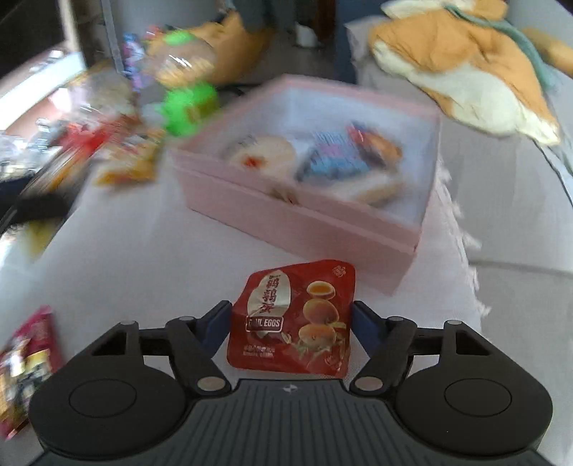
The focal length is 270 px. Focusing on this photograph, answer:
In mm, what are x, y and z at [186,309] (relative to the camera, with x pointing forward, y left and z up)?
(180, 76, -48)

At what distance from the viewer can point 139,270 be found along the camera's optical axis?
0.660 ft

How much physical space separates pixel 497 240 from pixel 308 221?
0.347 meters

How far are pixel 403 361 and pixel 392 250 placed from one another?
9.6 cm

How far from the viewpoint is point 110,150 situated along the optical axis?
1.010 ft

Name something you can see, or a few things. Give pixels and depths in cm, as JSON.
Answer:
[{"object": "pink box", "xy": [322, 222], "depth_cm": 16.2}, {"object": "red quail-egg pouch", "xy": [294, 318], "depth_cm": 12.3}]

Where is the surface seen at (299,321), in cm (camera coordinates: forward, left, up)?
(12.3, -0.4, -3.7)

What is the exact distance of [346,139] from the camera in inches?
10.63

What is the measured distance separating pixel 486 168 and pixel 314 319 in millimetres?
504

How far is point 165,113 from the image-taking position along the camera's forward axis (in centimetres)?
32.3

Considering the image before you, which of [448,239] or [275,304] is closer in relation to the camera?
[275,304]

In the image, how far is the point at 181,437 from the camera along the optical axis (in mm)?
37

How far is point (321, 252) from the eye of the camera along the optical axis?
185mm

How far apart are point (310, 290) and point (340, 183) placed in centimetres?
13.2

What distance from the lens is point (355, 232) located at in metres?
0.155

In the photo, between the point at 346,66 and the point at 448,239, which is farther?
the point at 346,66

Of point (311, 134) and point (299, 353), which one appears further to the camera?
point (311, 134)

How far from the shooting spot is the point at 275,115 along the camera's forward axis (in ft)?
0.989
